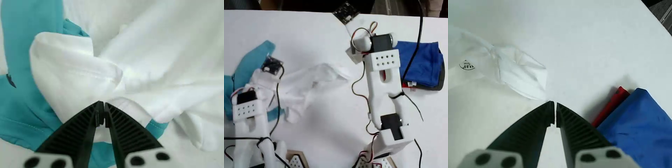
Query: Answer this for the image: the teal shirt located at column 28, row 115 closer to the camera than the white shirt located at column 157, row 63? Return a boolean.
Result: false
Query: camera distance: the surface at column 137, row 159 less than the surface at column 25, row 71? Return a boolean.
Result: true
Query: How far does the surface at column 163, row 6 lie from the point of view of this shot, in mm? No need to be exact. Number only.
Result: 161
Query: Measure the surface at column 137, row 159 to the teal shirt located at column 28, row 115, straight line. [mm] No need to be exact. Number only.
Result: 157
Query: How far does the surface at column 204, row 104 lie from the point of view of this shot, in mm? No need to be exact. Number only.
Result: 159
Query: I need the actual distance from the white shirt located at column 157, row 63 to the surface at column 107, row 31, not the on-screen one. [mm] No need to be exact. Number only.
Result: 64
Query: Depth of the surface at column 11, row 47 from the viewer, in mm? No need to be exact. Number only.
Result: 194
